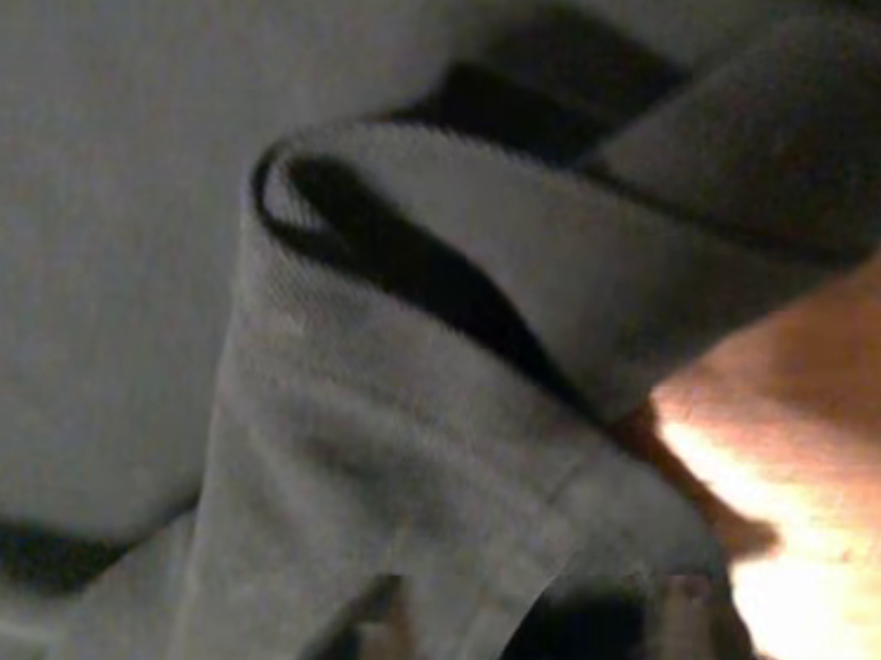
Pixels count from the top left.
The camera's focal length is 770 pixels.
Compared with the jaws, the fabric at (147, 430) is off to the left.
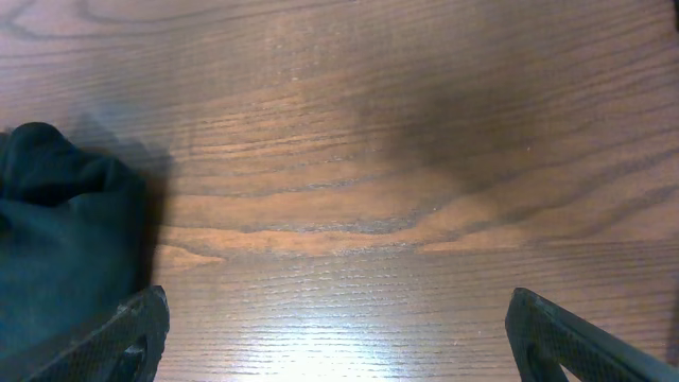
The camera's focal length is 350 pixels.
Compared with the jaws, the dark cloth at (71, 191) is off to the left.
